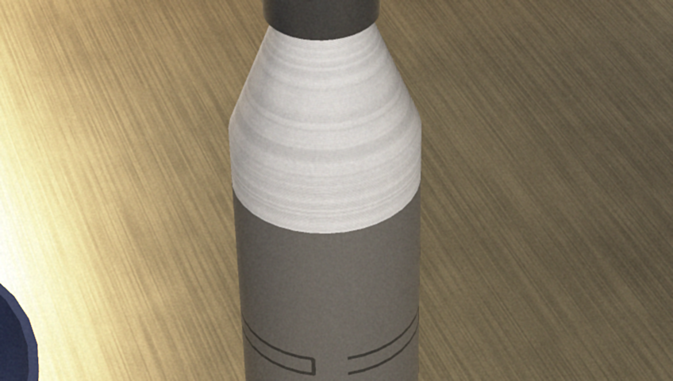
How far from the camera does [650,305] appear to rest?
1.887 ft

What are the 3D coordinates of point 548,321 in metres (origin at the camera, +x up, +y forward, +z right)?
(-0.043, 0.570, 0.069)

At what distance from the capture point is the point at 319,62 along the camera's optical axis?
43.6 cm

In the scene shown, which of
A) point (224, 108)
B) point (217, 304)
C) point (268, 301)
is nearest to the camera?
point (268, 301)

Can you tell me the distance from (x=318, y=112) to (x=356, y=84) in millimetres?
12

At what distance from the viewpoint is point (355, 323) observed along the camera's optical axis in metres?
0.475

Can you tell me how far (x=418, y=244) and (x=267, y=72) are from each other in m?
0.072

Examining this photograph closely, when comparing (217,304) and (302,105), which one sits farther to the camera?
(217,304)

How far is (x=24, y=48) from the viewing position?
706 mm

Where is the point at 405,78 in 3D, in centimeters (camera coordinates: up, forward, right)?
(4.4, 68.3, 2.7)

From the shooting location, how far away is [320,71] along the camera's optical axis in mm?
437

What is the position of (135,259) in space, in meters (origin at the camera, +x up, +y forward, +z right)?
(-0.024, 0.599, -0.069)

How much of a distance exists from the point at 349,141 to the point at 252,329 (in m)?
0.075

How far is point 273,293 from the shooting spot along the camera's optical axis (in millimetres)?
473

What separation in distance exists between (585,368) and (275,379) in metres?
0.112

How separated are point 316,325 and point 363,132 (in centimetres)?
6.1

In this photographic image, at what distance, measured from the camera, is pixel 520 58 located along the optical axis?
0.693 meters

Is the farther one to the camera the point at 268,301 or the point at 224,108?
the point at 224,108

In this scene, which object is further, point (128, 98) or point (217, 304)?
point (128, 98)

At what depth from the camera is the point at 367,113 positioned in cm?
44.3

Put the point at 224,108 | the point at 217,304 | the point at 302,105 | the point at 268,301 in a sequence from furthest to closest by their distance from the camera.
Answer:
1. the point at 224,108
2. the point at 217,304
3. the point at 268,301
4. the point at 302,105

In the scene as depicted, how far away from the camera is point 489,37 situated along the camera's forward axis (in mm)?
705

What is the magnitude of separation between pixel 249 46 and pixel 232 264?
0.136 m
